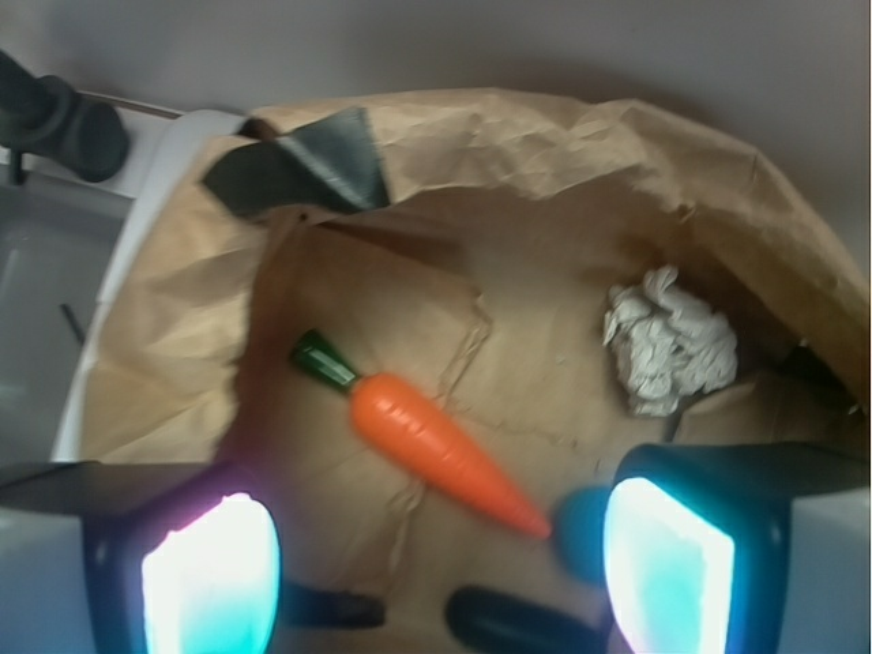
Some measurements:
The breadth of the scrunched white rag near (671,342) is about 42 mm.
The distance from the camera to the scrunched white rag near (671,342) is 164 mm.
Measured from the camera, the farther of the carrot near (436,442) and the crumpled brown paper bag near (545,151) is the carrot.
In this image, the depth of the blue ball near (579,533) is roughly 182 mm.
